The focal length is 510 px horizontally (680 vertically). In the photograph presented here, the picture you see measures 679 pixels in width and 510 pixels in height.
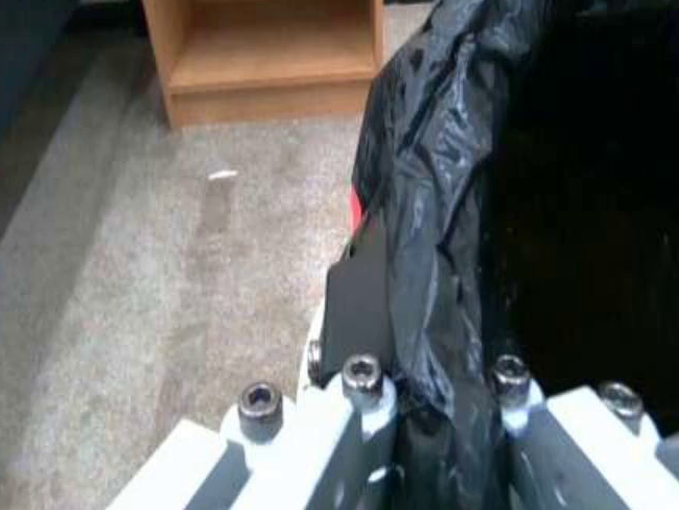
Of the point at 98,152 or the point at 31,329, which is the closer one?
the point at 31,329

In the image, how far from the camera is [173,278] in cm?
73.6

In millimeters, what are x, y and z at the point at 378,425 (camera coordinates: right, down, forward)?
(7, 23, 90)

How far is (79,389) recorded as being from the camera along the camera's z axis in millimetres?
632

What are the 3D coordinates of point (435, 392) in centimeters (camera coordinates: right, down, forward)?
(1.7, 1.8, 9.0)

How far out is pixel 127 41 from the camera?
3.928 feet

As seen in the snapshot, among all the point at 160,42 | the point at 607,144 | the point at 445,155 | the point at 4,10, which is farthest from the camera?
the point at 160,42

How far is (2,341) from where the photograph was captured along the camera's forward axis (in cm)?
68.2

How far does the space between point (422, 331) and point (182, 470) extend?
45mm

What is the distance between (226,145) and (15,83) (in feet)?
1.127

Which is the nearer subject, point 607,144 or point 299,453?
point 299,453

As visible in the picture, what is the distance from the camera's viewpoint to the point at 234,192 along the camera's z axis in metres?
0.847

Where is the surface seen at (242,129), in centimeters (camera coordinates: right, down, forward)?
(-18.0, -17.7, 95.6)

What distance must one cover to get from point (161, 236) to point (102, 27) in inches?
26.49

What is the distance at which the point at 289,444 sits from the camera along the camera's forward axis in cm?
7.9

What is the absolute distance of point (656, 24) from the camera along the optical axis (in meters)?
0.170

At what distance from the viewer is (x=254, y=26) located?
3.464 feet

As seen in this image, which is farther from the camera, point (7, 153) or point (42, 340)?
point (7, 153)

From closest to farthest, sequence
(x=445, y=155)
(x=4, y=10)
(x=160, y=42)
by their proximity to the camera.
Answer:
(x=445, y=155), (x=4, y=10), (x=160, y=42)

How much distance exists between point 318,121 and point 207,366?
17.63 inches

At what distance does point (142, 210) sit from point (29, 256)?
0.168 metres

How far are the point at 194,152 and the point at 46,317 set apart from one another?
12.82 inches

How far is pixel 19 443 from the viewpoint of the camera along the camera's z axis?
591 mm
